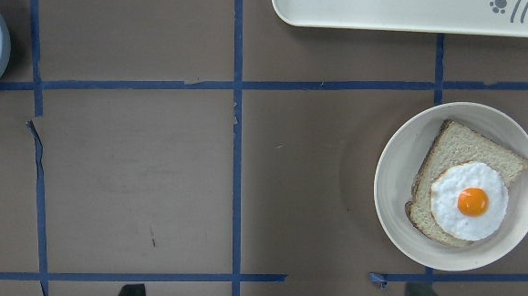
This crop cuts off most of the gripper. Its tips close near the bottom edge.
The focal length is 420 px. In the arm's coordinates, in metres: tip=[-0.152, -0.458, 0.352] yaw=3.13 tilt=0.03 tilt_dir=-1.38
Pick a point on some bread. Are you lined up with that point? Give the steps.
Bread: at (458, 145)
Where the gripper would land: (250, 166)
Error right in the image: about 0.243 m
Error up in the image: about 0.026 m
Image right, in the arm's axes = (cos(yaw), sin(yaw)) = (cos(3.13), sin(3.13)) = (-1.000, 0.012)
Image up, in the arm's axes = (-sin(yaw), cos(yaw)) = (-0.012, -1.000)
Move = error right * image right + error up * image up = 0.243 * (-1.000, 0.012) + 0.026 * (-0.012, -1.000) = (-0.243, -0.023) m
New position = tip + move = (-0.152, -0.458) + (-0.243, -0.023) = (-0.395, -0.481) m
Length of the move = sqrt((-0.243)^2 + (-0.023)^2) = 0.244 m
Lined up (within 0.02 m)? 0.244 >= 0.02, so no
